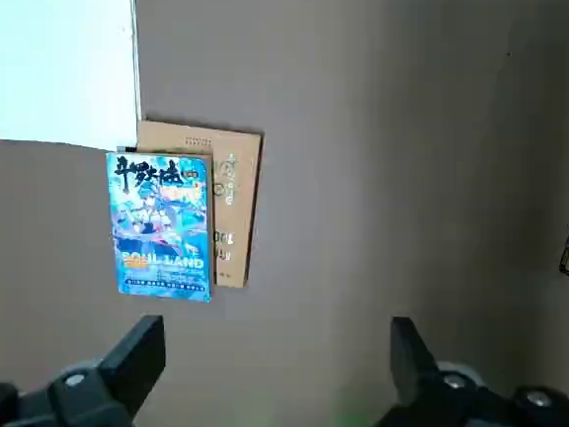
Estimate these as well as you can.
Q: Along the approach direction, how far must the gripper still advance to reach the book (millimetres)?
A: Along where the gripper points, the separation between its tips and the book is 378 millimetres.
Q: Need to know: does aligning with the book require a leftward move of the jaws?
A: Yes
